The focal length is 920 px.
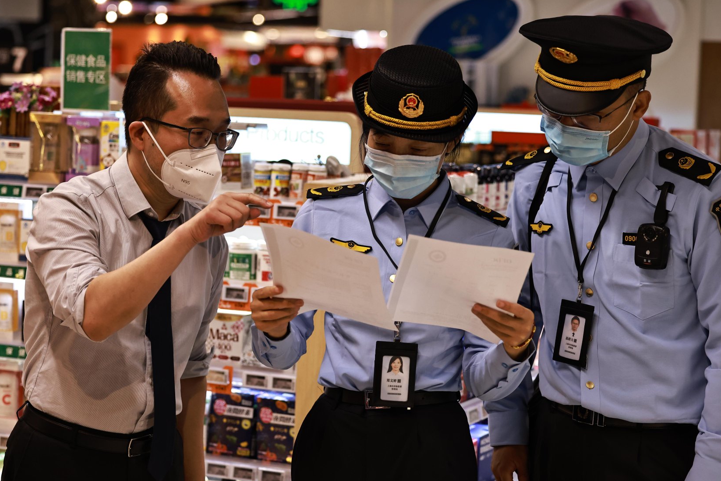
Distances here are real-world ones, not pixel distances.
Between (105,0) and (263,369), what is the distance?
17198mm

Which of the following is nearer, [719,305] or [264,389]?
[719,305]

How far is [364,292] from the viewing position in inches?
77.9

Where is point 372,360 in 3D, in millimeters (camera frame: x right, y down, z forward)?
(28, 287, 2213)

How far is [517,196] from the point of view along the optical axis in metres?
2.60

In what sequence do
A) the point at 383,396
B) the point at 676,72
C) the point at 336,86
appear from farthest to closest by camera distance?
1. the point at 336,86
2. the point at 676,72
3. the point at 383,396

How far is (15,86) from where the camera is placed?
4060mm

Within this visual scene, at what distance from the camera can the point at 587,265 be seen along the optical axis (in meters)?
2.35

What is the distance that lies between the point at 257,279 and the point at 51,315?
1431mm

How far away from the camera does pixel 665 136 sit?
7.98 feet

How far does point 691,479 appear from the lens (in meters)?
2.20

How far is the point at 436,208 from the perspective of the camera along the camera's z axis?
2.29 meters

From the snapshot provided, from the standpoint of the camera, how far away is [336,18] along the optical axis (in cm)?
869

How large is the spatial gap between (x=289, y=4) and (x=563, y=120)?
17342 millimetres

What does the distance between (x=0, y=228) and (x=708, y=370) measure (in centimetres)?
290

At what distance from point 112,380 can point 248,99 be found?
9.87 ft

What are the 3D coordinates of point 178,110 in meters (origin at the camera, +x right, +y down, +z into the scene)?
(-0.43, -0.31, 2.22)

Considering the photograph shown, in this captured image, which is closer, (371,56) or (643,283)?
(643,283)

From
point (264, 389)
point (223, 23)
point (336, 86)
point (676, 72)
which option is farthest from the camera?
point (223, 23)

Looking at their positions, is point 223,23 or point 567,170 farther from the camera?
point 223,23

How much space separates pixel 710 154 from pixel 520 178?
4.52 metres

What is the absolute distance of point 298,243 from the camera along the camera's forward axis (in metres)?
1.94

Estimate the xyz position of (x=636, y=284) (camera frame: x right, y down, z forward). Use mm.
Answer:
(682, 109, 2267)
